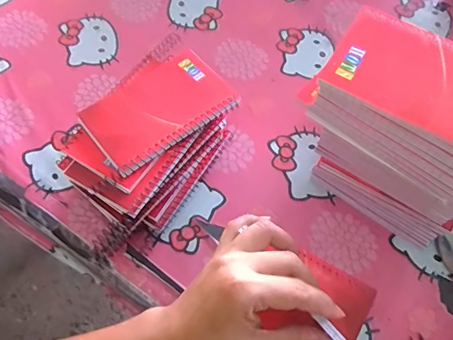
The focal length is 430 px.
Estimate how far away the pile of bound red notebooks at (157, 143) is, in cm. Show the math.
Opposite edges: (87, 199), (224, 80)
Physical size ≈ 18.1 cm
Apparent size = √((224 − 87)² + (199 − 80)²) = 181 px
Distance = focal length × physical size ÷ apparent size = 430 × 18.1 ÷ 181 = 43.0 cm
